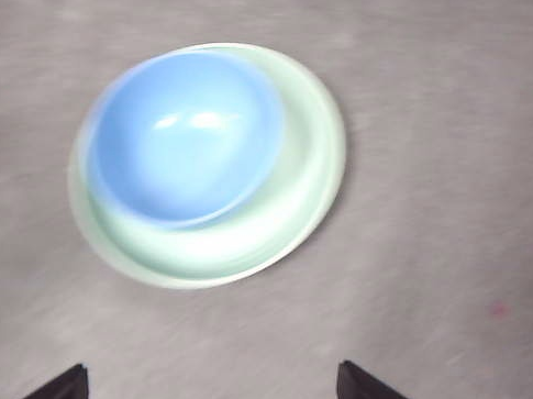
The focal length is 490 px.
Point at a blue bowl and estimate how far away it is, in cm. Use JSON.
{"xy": [185, 135], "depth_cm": 41.0}
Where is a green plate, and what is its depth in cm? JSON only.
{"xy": [226, 250], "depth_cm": 36.9}
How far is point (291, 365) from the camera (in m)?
0.337
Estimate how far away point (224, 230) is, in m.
0.376
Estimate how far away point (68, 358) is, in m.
0.365
